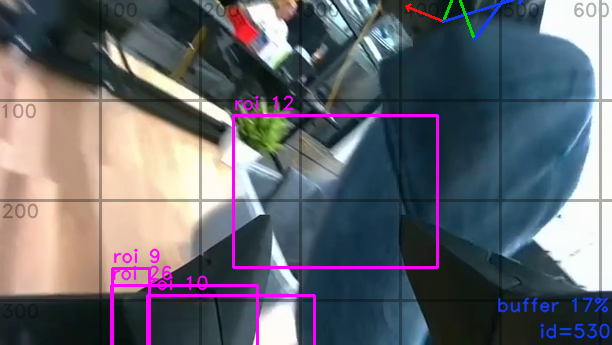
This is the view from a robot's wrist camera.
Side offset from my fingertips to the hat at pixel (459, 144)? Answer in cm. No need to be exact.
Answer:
right 6
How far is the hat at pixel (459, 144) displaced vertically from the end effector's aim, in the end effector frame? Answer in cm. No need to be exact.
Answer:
up 2
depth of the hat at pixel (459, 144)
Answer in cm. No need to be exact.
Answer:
14
